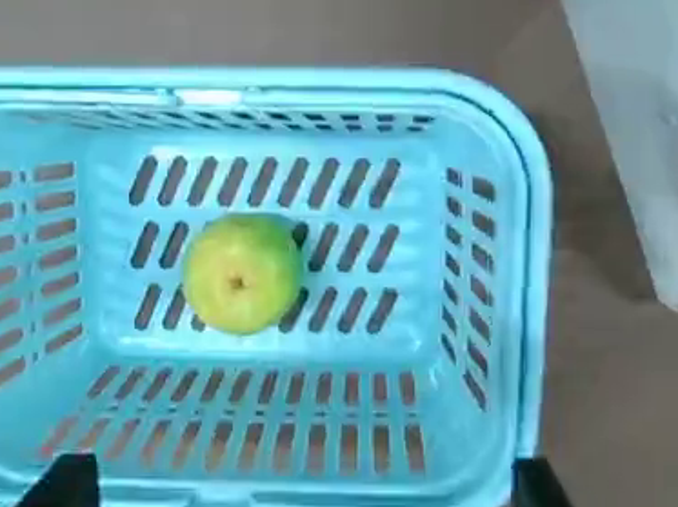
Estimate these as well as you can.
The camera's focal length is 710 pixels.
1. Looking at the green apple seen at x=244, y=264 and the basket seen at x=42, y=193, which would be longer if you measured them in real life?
basket
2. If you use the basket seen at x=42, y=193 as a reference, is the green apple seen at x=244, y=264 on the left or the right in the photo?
right
